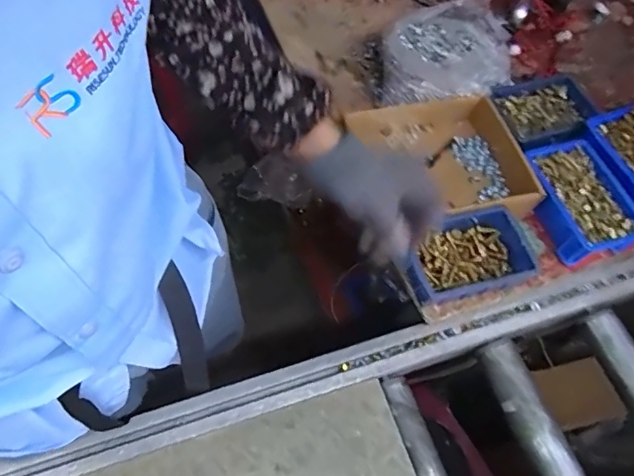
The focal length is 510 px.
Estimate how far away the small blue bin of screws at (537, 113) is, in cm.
74.5
